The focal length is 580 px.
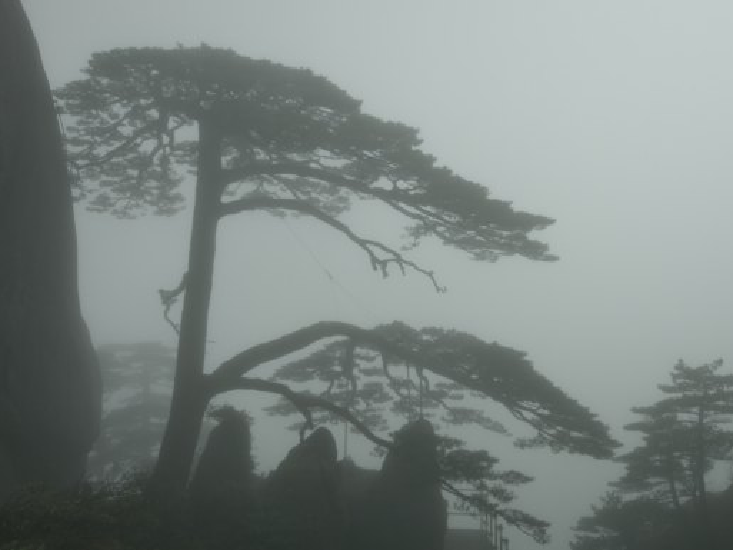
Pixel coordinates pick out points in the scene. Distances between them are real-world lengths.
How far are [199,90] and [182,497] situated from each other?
8.60 m

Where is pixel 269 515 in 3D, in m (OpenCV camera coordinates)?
(-2.06, 5.12, 12.43)

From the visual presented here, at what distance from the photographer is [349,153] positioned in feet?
41.1

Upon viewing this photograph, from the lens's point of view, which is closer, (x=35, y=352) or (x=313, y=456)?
(x=35, y=352)

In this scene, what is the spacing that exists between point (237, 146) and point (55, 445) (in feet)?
27.0

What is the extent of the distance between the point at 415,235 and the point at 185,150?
649 cm

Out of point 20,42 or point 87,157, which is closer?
point 20,42

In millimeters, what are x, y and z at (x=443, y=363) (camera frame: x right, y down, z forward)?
(1666, 1900, 12313)

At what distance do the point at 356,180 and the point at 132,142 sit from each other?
568 cm

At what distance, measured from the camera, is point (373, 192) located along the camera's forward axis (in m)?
13.2

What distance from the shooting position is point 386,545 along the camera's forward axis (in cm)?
1569

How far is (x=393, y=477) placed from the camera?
16498 mm

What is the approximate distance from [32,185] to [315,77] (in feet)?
20.5

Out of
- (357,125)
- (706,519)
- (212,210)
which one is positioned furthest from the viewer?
(706,519)

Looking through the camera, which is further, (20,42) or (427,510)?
(427,510)

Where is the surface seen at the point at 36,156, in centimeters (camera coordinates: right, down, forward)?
(-686, -247, 1239)

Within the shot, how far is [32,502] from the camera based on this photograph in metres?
7.84

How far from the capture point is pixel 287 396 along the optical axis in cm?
1354

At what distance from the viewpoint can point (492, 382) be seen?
38.7ft

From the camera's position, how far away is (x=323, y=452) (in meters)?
15.7

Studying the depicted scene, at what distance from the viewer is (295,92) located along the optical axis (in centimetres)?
1239

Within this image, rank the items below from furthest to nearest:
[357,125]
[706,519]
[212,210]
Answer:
[706,519]
[212,210]
[357,125]

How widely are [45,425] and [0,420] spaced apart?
1943mm
